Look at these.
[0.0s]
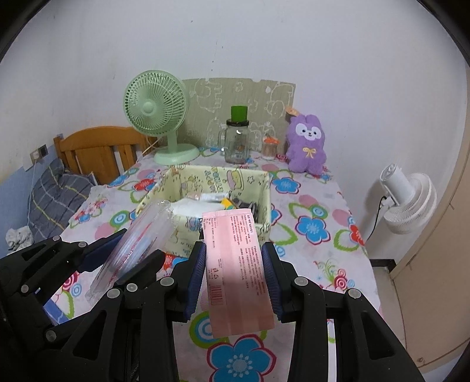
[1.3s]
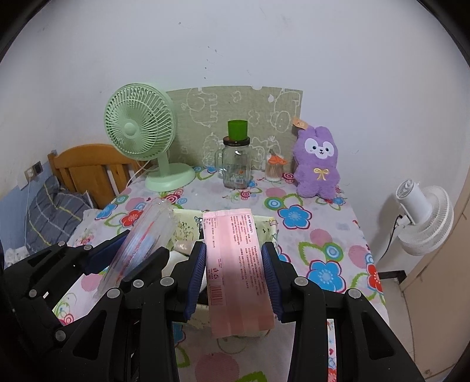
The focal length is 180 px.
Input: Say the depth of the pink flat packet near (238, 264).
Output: About 11.1 centimeters from the camera.
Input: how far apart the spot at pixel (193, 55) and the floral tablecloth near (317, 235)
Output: It comes to 62.0 centimeters.
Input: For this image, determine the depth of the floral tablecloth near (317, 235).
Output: 35.4 centimeters, roughly.
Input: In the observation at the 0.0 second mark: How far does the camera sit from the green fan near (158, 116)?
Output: 45.7 centimeters.
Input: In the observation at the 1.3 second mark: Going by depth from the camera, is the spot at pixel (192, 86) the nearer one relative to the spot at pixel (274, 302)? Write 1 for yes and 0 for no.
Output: 0
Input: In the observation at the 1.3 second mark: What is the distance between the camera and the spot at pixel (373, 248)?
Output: It's 71.5 centimeters away.
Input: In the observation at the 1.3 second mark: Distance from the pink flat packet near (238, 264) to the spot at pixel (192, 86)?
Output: It comes to 57.4 centimeters.
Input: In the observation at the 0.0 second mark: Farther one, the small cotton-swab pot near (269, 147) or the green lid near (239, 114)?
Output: The small cotton-swab pot is further.
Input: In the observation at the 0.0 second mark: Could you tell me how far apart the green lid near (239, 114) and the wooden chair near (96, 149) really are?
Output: 82.2 centimeters
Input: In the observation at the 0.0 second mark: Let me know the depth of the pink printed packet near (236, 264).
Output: Looks like 11.0 centimeters.
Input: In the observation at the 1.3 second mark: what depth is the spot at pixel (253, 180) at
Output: Depth: 55.6 centimeters.
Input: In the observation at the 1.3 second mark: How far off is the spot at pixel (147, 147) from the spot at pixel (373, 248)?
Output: It comes to 106.9 centimeters.
